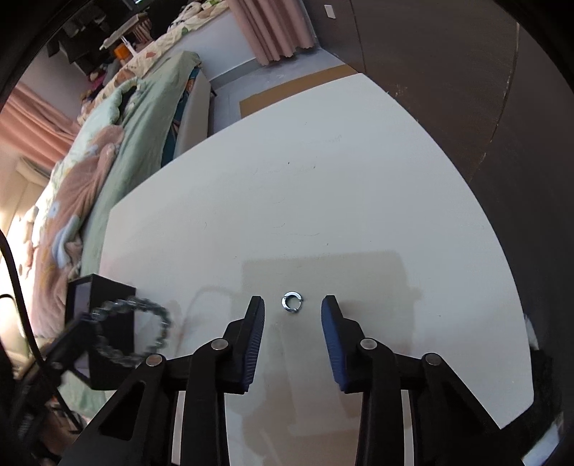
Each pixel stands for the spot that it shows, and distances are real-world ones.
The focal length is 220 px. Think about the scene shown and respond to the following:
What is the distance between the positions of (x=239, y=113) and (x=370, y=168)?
3.770 feet

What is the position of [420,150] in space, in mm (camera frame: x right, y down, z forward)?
(102, -76, 139)

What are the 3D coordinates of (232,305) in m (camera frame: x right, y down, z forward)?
(-0.042, 0.043, 0.153)

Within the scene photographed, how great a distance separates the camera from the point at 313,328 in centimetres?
12.9

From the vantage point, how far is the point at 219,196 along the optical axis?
0.195 metres

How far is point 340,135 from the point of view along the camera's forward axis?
0.171 m

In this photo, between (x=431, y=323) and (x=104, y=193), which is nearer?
(x=431, y=323)

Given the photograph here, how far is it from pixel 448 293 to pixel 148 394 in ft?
0.498

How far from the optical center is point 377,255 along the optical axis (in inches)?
5.10

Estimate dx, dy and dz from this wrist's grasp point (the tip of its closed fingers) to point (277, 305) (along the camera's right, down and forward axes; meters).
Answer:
(-0.010, 0.002, 0.013)

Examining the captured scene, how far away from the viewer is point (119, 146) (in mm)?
431

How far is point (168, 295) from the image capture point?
7.01 inches

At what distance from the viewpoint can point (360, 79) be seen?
7.50 inches

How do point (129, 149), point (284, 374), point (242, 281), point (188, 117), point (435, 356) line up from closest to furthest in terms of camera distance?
point (435, 356) < point (284, 374) < point (242, 281) < point (129, 149) < point (188, 117)

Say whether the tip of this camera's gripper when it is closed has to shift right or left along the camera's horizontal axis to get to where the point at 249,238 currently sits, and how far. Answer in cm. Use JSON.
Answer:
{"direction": "left", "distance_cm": 3.3}

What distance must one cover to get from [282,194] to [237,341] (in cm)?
11.9

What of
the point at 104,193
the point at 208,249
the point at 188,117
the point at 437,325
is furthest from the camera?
the point at 188,117

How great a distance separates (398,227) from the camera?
0.426 feet

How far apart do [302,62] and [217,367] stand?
158.8 cm

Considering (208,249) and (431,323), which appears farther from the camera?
(208,249)

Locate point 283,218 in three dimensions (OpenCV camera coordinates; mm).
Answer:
(-5, -21, 162)

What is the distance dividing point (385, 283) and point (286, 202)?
0.304ft

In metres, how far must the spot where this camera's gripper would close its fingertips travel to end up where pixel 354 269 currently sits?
0.045

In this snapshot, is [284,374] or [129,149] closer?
[284,374]

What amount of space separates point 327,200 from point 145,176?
18.32 inches

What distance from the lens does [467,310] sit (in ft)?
0.315

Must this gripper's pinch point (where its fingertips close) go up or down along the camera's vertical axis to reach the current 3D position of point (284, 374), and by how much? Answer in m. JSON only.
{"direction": "down", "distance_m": 0.045}
